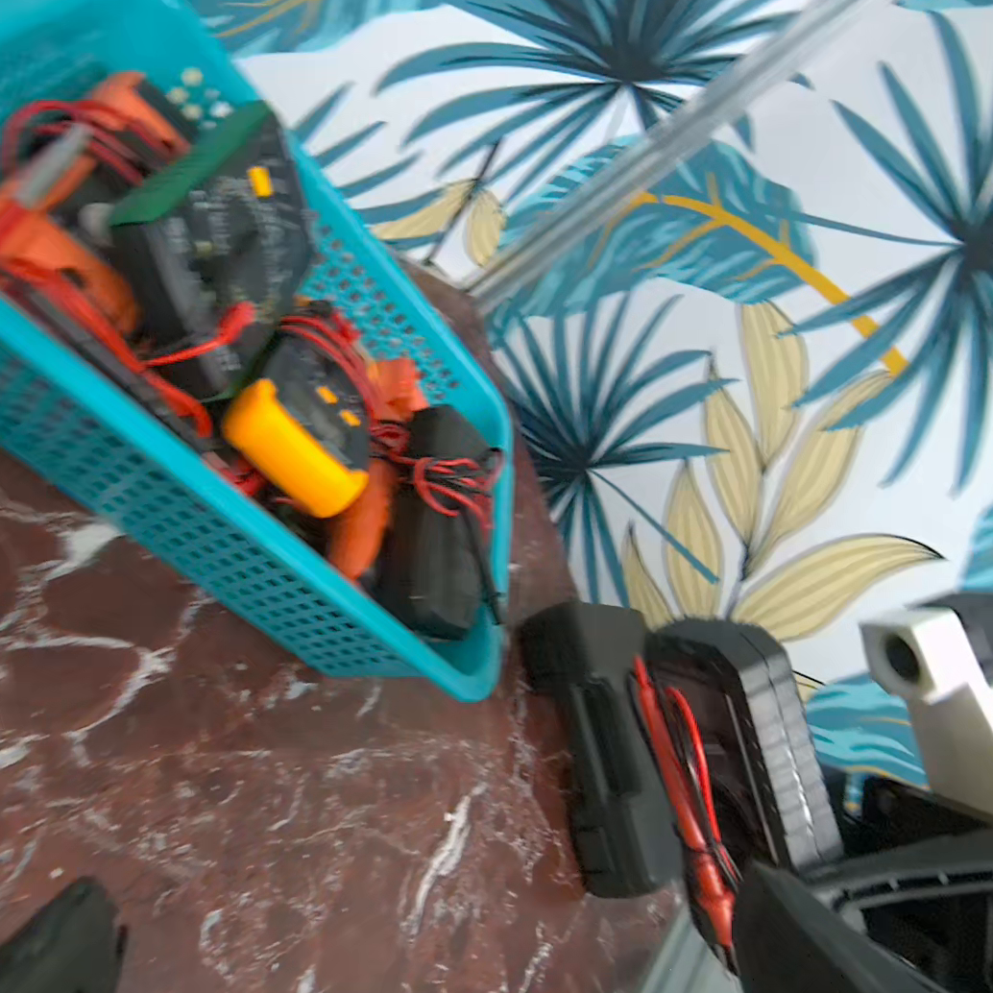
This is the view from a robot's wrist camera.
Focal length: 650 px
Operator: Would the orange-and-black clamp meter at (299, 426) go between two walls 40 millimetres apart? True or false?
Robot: false
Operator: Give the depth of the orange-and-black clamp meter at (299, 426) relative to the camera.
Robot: It's about 11.8 inches away.
